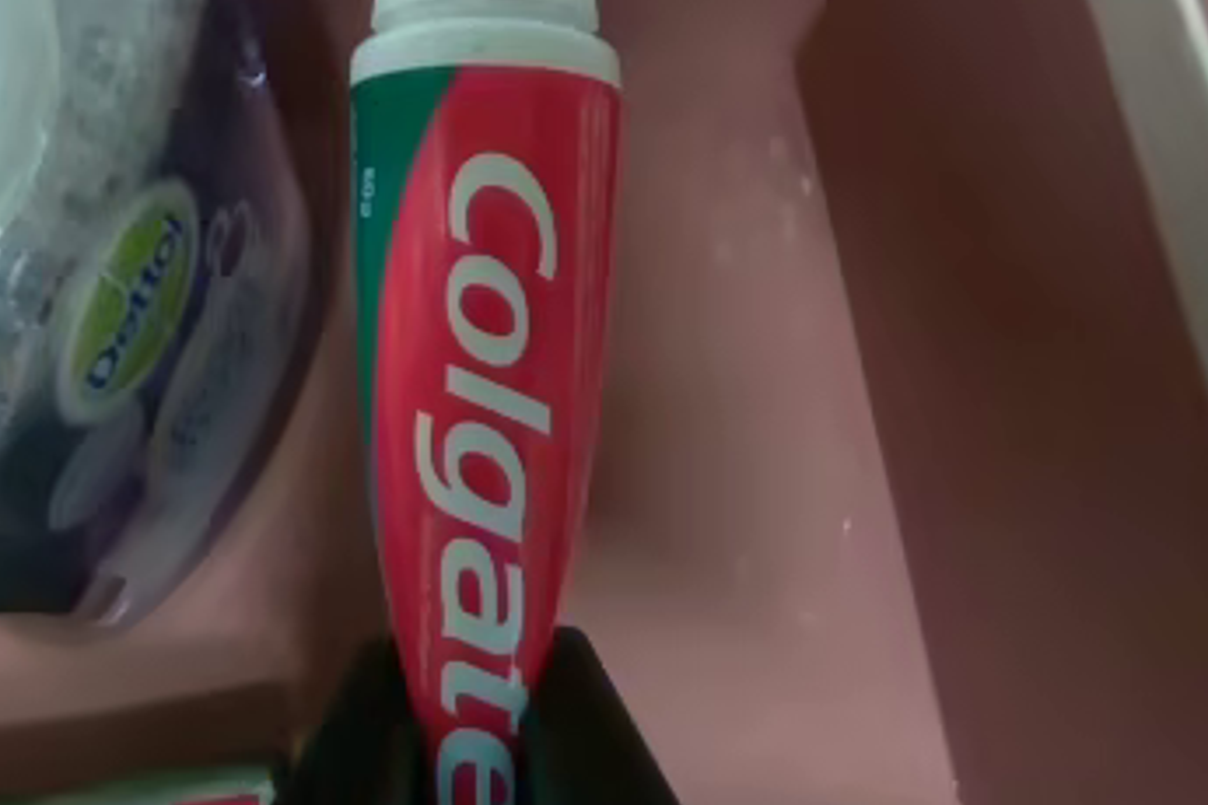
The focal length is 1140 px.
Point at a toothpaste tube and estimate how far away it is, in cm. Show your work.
Pixel: (484, 78)
Edge pixels: (362, 351), (600, 351)
Apparent span = 600 - 362 = 238 px
Real span ≈ 1.8 cm
Depth = focal length × real span / apparent span = 1140 × 1.8 / 238 = 8.6 cm
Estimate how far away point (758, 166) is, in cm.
19.5
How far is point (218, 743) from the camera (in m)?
0.171
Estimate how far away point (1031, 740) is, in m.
0.145
